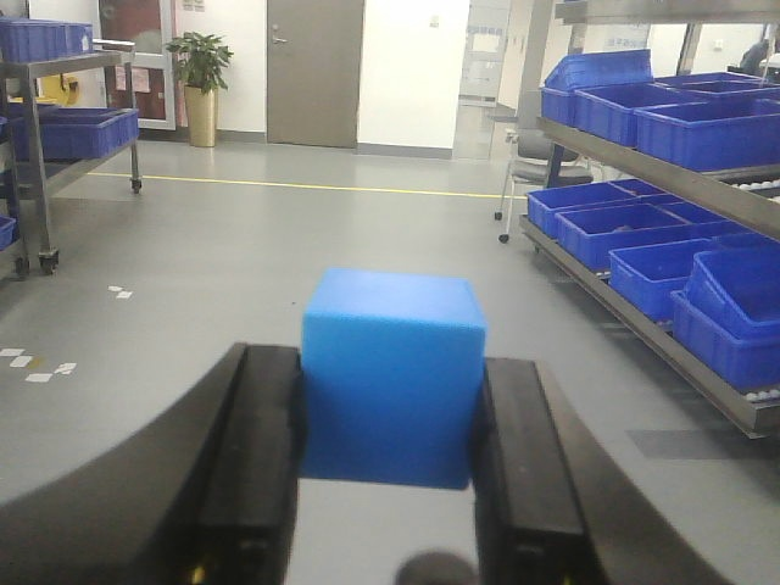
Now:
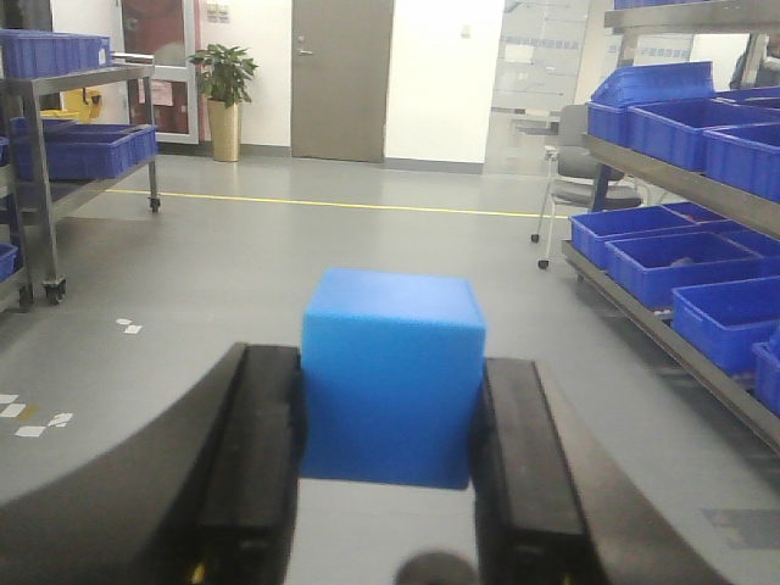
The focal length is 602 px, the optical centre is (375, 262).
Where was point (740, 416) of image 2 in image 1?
[663, 356]
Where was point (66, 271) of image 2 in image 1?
[58, 243]
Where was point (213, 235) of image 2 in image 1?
[195, 214]
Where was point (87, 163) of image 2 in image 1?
[74, 144]
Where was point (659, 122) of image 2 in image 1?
[600, 103]
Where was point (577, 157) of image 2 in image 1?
[533, 139]
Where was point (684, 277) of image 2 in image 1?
[622, 241]
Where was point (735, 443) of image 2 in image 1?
[661, 381]
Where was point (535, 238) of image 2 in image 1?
[498, 216]
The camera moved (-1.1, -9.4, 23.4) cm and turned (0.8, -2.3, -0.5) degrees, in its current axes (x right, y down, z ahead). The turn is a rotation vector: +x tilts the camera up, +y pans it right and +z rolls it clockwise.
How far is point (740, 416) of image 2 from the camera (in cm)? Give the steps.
Match in image 1: (663, 356)
Lens distortion: small
With the camera's turn undone = (663, 356) rotated by (-0.8, 2.3, 0.5) degrees = (693, 369)
Parallax in x = 693 − 740 = -47 px
Pixels from centre = 693 − 375 = 318 px
Depth = (focal length × move right − pixels from centre × move ahead) ÷ parallax = (602 × (-1.1) − 318 × 23.4) ÷ (-47) = (-662.2 − 7441.2) ÷ (-47) = -8103.4 ÷ (-47) = 172.4 cm
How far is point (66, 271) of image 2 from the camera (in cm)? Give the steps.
Match in image 1: (58, 243)
Lens distortion: small
With the camera's turn undone = (58, 243) rotated by (-0.8, 2.3, 0.5) degrees = (88, 249)
Parallax in x = 88 − 66 = 22 px
Pixels from centre = 88 − 375 = -287 px
Depth = (focal length × move right − pixels from centre × move ahead) ÷ parallax = (602 × (-1.1) − (-287) × 23.4) ÷ 22 = (-662.2 − (-6715.8)) ÷ 22 = 6053.6 ÷ 22 = 275.2 cm
